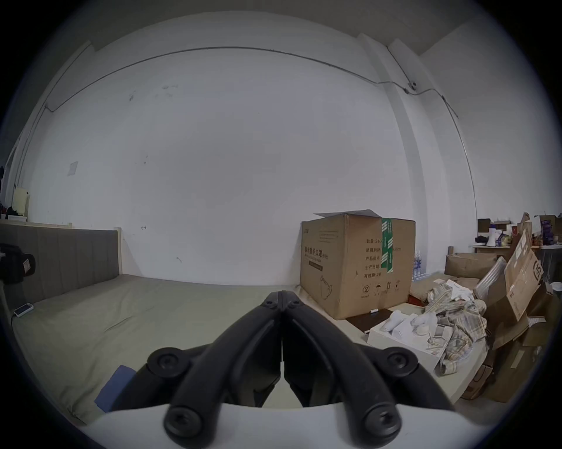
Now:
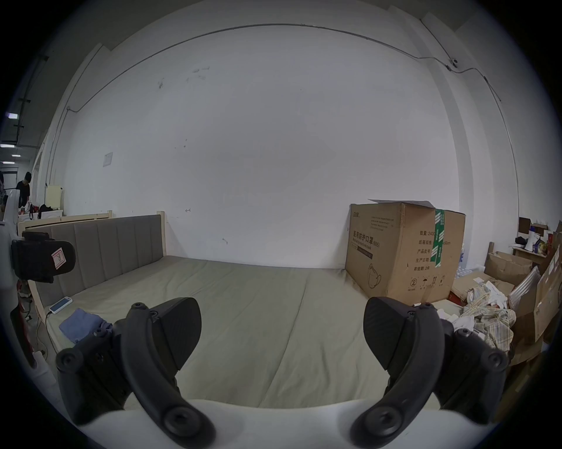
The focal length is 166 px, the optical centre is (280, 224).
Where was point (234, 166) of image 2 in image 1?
[189, 185]
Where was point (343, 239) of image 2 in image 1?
[296, 256]
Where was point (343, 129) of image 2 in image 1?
[295, 151]
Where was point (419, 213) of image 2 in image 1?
[363, 223]
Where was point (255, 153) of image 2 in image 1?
[210, 173]
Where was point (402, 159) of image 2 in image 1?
[352, 177]
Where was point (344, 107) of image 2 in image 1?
[298, 130]
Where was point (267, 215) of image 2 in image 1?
[220, 234]
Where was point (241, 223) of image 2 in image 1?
[194, 242]
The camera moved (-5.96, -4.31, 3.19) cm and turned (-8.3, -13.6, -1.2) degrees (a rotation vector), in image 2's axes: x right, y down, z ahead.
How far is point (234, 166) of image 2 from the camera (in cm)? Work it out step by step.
Match in image 1: (189, 185)
Lens distortion: too large to triangulate
Depth by eye: about 115.5 cm
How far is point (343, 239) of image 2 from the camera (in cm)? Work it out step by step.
Match in image 1: (296, 256)
Lens distortion: small
With the camera's turn undone = (296, 256) rotated by (8.3, 13.6, 1.2) degrees = (336, 233)
Disparity in x = 336 - 343 = -7 px, too small to triangulate
Depth by eye: about 118.8 cm
